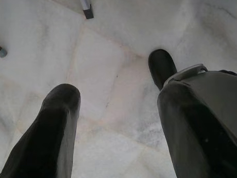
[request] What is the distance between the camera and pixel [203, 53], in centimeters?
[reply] 60.3 centimeters
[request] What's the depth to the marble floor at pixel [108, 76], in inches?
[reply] 24.6 inches
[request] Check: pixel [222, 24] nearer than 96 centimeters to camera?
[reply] yes
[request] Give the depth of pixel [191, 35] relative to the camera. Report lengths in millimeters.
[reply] 594 millimeters
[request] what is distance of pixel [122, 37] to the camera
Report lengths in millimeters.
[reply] 601 millimeters
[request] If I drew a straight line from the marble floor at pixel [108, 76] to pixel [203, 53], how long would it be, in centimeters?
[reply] 28.0 centimeters
